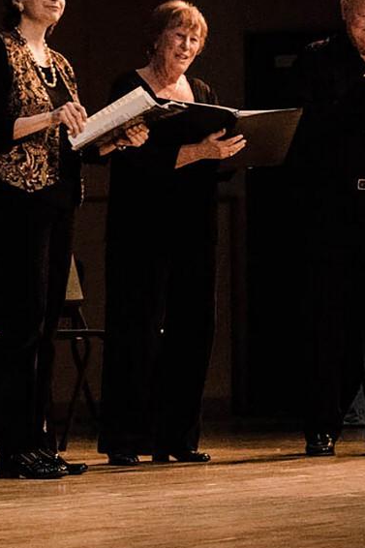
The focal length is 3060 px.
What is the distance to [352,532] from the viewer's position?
571 centimetres

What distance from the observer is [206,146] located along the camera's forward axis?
870 centimetres

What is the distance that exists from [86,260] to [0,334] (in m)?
6.96

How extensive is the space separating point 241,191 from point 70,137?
7243 mm

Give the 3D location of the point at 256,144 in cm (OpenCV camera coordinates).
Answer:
(21, -37, 877)

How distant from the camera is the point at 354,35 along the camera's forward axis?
30.9ft

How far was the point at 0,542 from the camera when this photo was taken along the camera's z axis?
5.56 meters

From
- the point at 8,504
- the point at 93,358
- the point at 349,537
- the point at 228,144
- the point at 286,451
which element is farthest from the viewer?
the point at 93,358

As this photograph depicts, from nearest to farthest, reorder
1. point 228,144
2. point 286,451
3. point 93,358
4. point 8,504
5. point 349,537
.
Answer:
point 349,537
point 8,504
point 228,144
point 286,451
point 93,358

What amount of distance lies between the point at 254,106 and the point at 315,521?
29.7 feet

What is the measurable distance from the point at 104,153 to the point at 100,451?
1183mm

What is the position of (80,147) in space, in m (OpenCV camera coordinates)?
(-0.26, -0.33, 7.91)

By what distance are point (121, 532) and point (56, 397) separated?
29.9 ft

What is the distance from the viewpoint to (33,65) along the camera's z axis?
315 inches

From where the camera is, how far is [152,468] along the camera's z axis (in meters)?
8.88

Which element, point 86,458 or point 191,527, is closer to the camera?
point 191,527

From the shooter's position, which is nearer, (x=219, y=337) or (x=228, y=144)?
(x=228, y=144)

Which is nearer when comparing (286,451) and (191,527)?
(191,527)

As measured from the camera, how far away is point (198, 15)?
886 centimetres

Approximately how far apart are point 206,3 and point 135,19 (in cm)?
36

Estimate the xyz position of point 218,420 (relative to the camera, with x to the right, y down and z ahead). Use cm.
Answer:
(17, 68, 1428)

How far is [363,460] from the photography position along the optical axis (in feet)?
30.7

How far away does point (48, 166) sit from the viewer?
7890 millimetres
